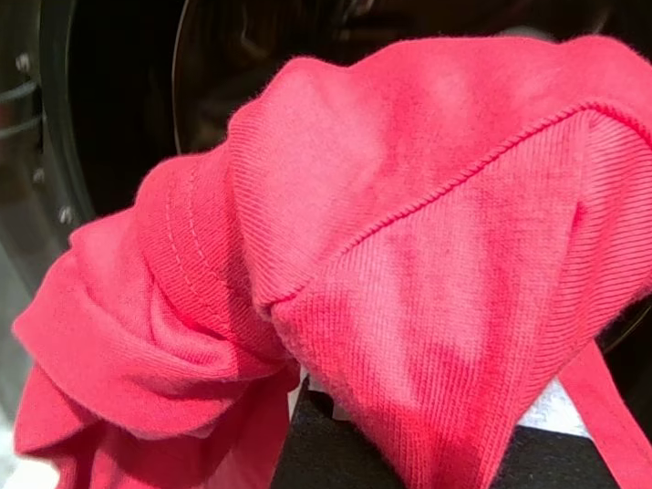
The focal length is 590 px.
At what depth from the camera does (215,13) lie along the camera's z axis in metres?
0.485

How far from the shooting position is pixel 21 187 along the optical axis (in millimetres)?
485

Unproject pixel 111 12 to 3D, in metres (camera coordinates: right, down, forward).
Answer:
(-0.139, -0.151, 0.395)

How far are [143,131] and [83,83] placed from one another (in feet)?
0.272

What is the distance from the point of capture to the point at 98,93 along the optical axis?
0.432m

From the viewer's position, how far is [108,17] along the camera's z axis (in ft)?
1.305

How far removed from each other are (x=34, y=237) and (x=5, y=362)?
0.782 feet

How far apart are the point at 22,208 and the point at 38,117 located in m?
0.090

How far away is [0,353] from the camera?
665 millimetres

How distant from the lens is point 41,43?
0.399 m

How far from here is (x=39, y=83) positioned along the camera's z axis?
432 mm

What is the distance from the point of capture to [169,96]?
19.97 inches

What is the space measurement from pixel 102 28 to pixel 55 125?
0.260 ft

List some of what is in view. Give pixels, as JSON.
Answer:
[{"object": "red garment", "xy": [431, 228]}]

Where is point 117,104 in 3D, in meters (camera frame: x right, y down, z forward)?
(-0.156, -0.105, 0.454)
